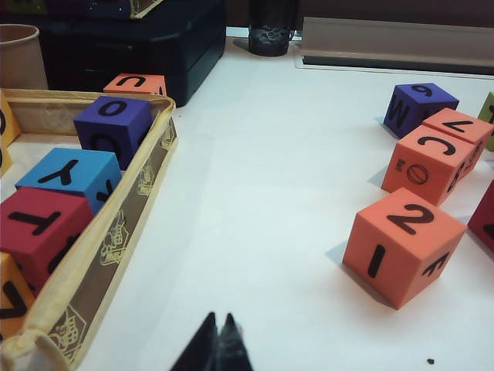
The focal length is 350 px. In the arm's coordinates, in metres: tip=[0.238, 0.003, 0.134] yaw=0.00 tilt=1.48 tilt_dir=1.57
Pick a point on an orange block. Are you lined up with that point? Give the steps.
Orange block: pixel (404, 239)
Where the gripper would land if lowered straight down: below the picture
Error right in the picture: about 0.100 m
Error up in the picture: about 0.102 m
Picture right, in the arm's axes = (cos(yaw), sin(yaw)) = (cos(0.00), sin(0.00)) = (1.000, 0.000)
Picture up, in the arm's axes = (-sin(yaw), cos(yaw)) = (0.000, 1.000)
Move = error right * picture right + error up * picture up = 0.100 * (1.000, 0.000) + 0.102 * (0.000, 1.000) = (0.100, 0.102) m
New position = tip + move = (0.238, 0.003) + (0.100, 0.102) = (0.338, 0.105) m
Distance to move = sqrt(0.100^2 + 0.102^2) = 0.143 m
Lined up (within 0.02 m)? 0.143 >= 0.02, so no
